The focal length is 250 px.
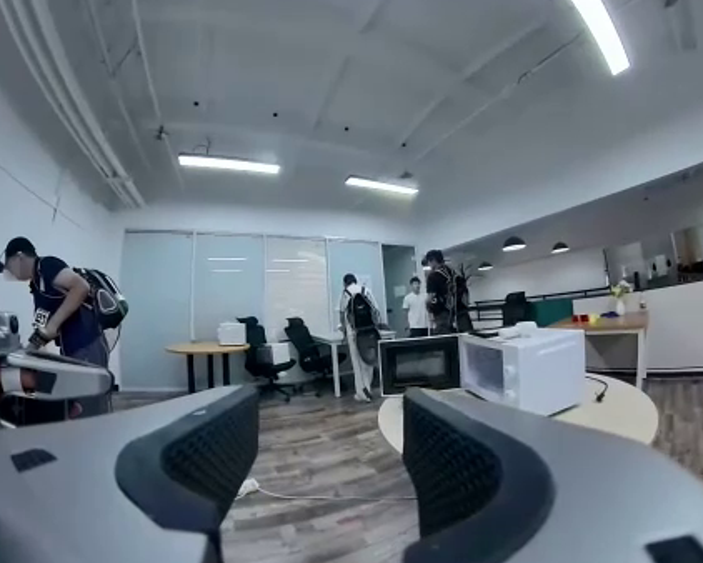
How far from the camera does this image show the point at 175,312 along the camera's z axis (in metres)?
3.291

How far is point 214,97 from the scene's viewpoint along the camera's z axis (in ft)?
8.218

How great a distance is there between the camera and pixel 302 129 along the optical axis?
3444 mm

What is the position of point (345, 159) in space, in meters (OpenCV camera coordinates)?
(-0.078, -2.109, 4.058)

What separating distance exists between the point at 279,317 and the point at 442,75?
166.80 inches

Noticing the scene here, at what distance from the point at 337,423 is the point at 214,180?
4.112 m

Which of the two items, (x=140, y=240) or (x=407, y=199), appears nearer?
(x=140, y=240)

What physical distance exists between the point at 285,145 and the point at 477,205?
10.965 feet

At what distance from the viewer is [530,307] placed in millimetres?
3278

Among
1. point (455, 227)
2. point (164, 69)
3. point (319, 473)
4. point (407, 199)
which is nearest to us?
point (319, 473)

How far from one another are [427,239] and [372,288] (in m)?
1.652

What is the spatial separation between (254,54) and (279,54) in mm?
282

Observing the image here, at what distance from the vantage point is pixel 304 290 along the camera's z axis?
4.279 m

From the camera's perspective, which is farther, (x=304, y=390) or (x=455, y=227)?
(x=455, y=227)

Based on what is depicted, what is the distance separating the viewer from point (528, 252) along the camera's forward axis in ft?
16.499

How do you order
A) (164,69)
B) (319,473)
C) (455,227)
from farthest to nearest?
1. (455,227)
2. (164,69)
3. (319,473)

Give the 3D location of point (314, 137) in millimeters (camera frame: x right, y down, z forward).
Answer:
(-552, -2222, 3504)

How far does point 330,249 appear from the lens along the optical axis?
4626 mm

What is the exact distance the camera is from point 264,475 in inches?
58.92

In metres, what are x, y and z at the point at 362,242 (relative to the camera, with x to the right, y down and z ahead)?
(0.219, -0.772, 4.938)

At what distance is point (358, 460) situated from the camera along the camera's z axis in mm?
1741

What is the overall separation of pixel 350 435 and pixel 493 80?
4.462m
